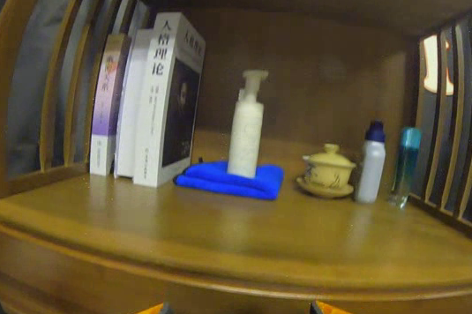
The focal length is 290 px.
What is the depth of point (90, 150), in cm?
37.8
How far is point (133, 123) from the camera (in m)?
0.35
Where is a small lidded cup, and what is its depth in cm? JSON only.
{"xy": [327, 168], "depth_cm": 39.1}
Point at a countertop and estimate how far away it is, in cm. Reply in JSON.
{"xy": [243, 232], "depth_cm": 25.2}
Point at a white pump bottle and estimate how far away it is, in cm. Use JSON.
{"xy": [248, 126], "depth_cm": 40.3}
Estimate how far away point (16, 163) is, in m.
0.67
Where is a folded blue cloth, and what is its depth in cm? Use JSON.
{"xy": [232, 180], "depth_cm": 37.6}
